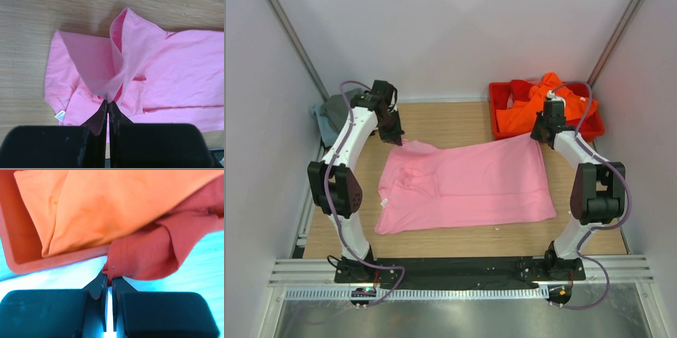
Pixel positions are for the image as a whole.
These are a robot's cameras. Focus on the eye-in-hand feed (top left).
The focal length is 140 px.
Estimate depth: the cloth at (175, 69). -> Approximately 13.2 in.
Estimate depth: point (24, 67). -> Approximately 10.5 in.
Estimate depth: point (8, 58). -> Approximately 9.9 in.
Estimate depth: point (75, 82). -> Approximately 11.9 in.
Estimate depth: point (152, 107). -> Approximately 15.2 in.
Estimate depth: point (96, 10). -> Approximately 9.5 in.
